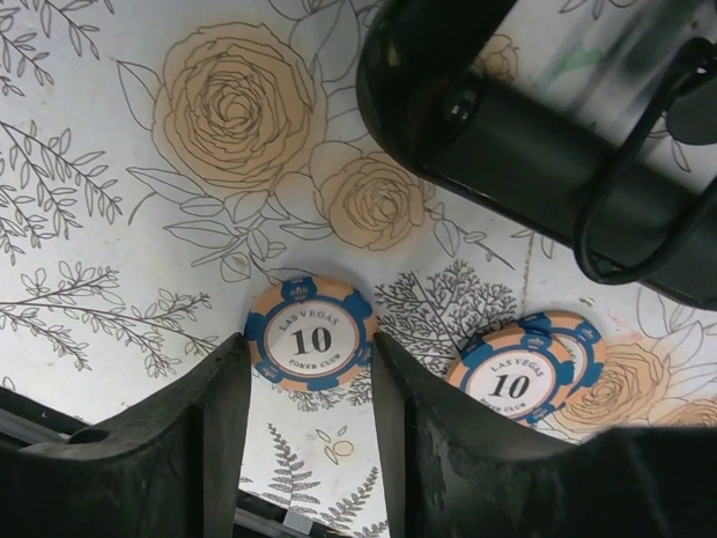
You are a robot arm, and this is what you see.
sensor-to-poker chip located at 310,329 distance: 14.6 cm.
